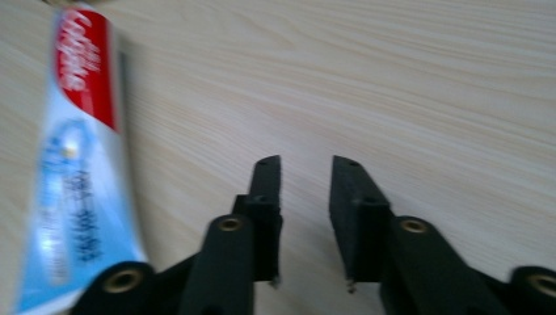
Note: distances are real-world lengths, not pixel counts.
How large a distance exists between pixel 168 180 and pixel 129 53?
0.125 m

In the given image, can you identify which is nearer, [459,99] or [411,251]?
[411,251]

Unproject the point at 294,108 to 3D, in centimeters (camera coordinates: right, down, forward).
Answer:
(1.0, -2.9, 16.5)

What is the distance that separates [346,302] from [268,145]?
0.273ft

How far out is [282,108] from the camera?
0.166 m

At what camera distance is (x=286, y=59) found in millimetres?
187

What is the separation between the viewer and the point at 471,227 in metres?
0.119

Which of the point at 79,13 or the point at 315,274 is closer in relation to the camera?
the point at 315,274

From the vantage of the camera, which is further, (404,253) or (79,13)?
(79,13)

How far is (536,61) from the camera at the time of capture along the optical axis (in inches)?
6.28

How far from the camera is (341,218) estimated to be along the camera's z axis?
8.7 centimetres

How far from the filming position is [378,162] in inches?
5.54

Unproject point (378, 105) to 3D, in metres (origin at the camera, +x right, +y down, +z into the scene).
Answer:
(0.057, -0.029, 0.158)

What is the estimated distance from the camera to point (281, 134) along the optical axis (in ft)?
0.513

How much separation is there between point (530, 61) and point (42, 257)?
26.7 centimetres

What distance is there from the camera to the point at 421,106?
0.506ft

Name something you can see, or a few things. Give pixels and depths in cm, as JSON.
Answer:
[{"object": "toothpaste tube", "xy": [80, 158], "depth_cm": 14.1}]

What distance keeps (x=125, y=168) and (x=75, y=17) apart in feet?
0.360
